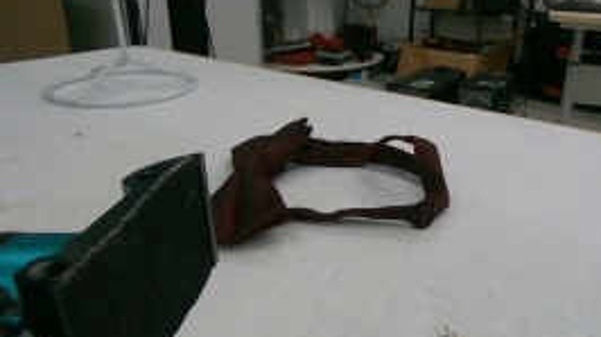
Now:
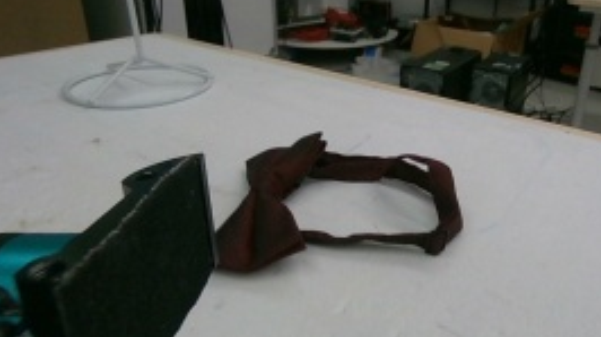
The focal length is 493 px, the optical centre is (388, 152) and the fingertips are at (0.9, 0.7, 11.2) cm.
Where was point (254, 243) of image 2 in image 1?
[239, 217]
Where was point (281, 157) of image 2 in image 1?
[266, 141]
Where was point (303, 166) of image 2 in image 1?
[288, 149]
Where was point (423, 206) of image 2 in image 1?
[410, 187]
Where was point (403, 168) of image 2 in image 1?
[388, 152]
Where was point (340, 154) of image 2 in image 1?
[326, 141]
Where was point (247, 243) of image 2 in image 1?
[231, 216]
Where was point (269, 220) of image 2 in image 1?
[254, 194]
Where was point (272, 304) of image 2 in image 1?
[257, 273]
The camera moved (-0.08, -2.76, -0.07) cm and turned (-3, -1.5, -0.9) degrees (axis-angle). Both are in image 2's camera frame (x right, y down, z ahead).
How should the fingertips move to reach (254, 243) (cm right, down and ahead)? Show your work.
In image 1: (239, 217)
Lens distortion: small
Without the rotation = (239, 217) rotated by (3, 1.5, 0.9) degrees = (253, 188)
Disparity in y = 188 - 243 = -55 px
Pixels from centre = 188 - 152 = 36 px
Depth = (focal length * move down - pixels from centre * move ahead) / disparity = (493 * (-2.76) - 36 * (-0.07)) / (-55) = (-1360.68 - (-2.52)) / (-55) = -1358.16 / (-55) = 24.7 cm
Right of the camera = (x - centre x) * depth / focal length = (254 - 388) * 24.7 / 493 = -6.7 cm
Down from the camera = (y - centre y) * depth / focal length = (243 - 152) * 24.7 / 493 = 4.6 cm
Offset = (right, down, depth) - fingertips = (-6.7, 4.6, 24.7) - (0.9, 0.7, 11.2) = (-7.6, 3.9, 13.5) cm
Between the fingers? no
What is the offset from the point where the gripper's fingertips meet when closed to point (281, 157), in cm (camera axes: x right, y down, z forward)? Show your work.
In image 1: (266, 141)
Lens distortion: small
Without the rotation = (266, 141) rotated by (3, 1.5, 0.9) degrees = (280, 113)
Disparity in y = 113 - 157 = -44 px
Pixels from centre = 113 - 152 = -39 px
Depth = (focal length * move down - pixels from centre * move ahead) / disparity = (493 * (-2.76) - (-39) * (-0.07)) / (-44) = (-1360.68 - 2.73) / (-44) = -1363.41 / (-44) = 31.0 cm
Right of the camera = (x - centre x) * depth / focal length = (281 - 388) * 31.0 / 493 = -6.7 cm
Down from the camera = (y - centre y) * depth / focal length = (157 - 152) * 31.0 / 493 = 0.3 cm
Offset = (right, down, depth) - fingertips = (-6.7, 0.3, 31.0) - (0.9, 0.7, 11.2) = (-7.6, -0.4, 19.8) cm
Between the fingers? no
